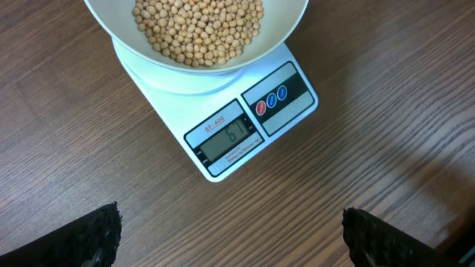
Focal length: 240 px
The small white scale at (249,103) doesn't move. Which way, right or left, does the white bowl at (111,11) need to travel in the image to reach it?
(a) right
(b) left
a
Is the display more than 45 mm in width?
(a) Yes
(b) No
b
Toward the display: must the white bowl at (111,11) shift left or right in the frame?
(a) right
(b) left
a
